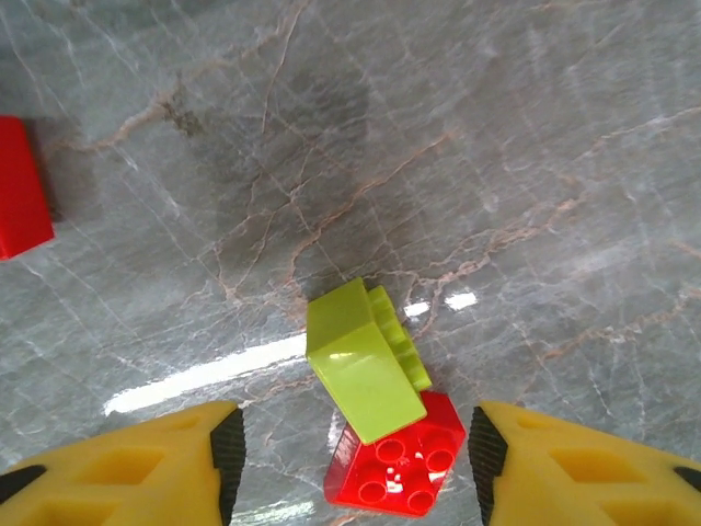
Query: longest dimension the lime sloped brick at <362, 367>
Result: Probably 1.6 inches.
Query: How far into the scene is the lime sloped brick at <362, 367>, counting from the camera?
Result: 4.1 inches or so.
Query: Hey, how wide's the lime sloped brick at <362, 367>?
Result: 1.0 inches wide.
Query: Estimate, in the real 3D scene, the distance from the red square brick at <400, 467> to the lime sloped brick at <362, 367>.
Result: Somewhere around 1.9 inches.
